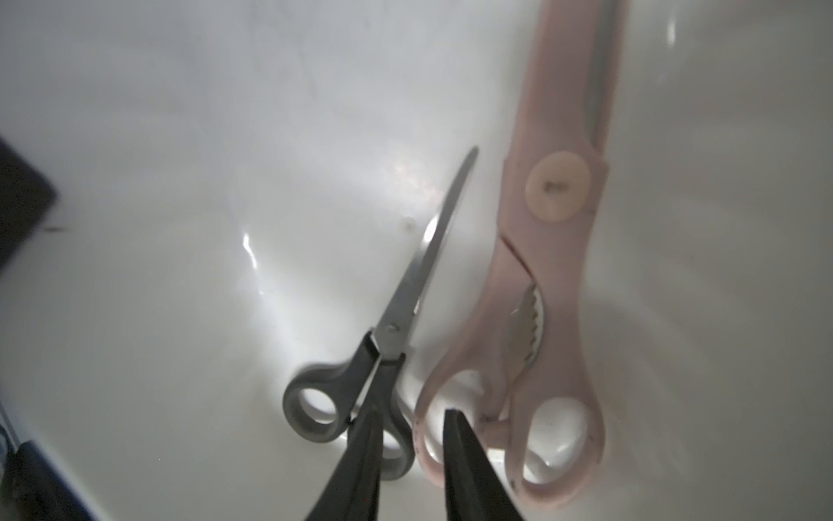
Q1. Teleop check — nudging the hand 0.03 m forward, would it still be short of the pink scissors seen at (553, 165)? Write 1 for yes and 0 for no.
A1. 0

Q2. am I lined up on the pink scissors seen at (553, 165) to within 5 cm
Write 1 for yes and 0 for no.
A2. 0

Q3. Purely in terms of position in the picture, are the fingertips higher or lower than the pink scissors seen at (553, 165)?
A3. Lower.

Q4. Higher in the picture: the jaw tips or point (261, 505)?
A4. The jaw tips.

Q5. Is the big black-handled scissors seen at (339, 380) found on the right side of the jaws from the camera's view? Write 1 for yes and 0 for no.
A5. 0

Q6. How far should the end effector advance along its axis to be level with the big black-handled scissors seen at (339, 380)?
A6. 25 mm.

